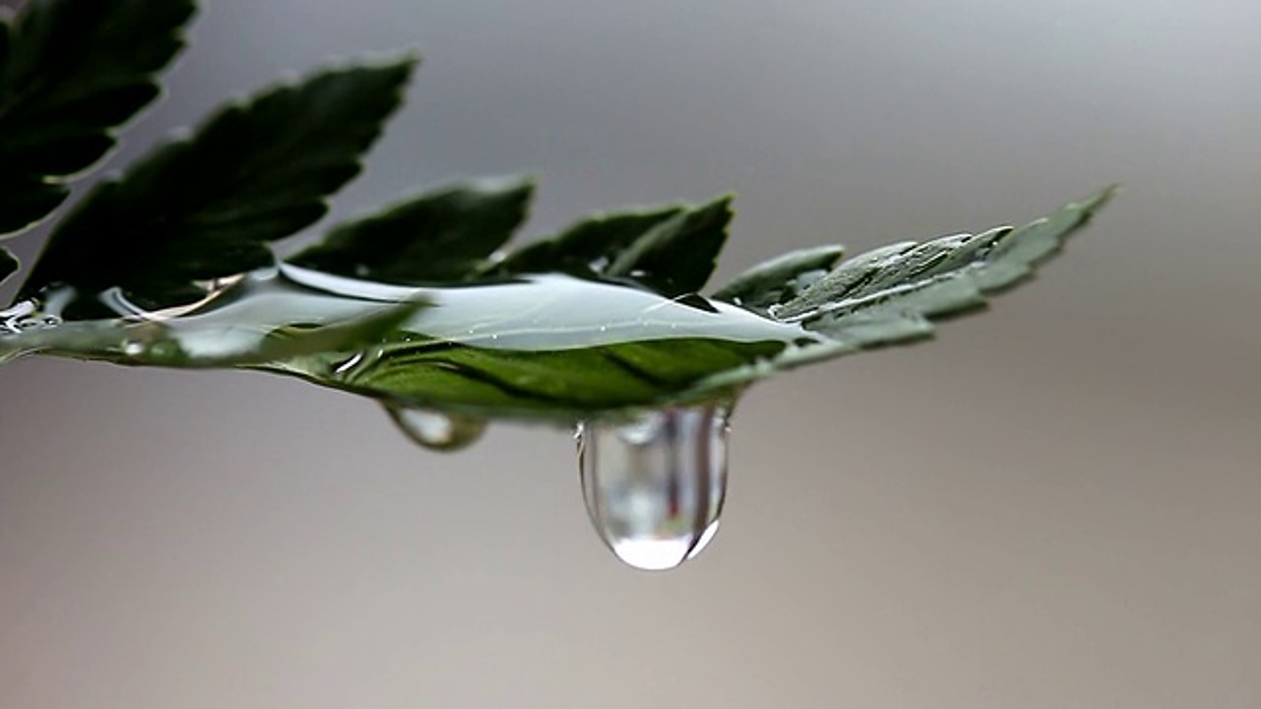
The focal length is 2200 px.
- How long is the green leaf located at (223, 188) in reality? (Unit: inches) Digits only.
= 0.5
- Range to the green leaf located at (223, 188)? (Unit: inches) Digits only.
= 2.4
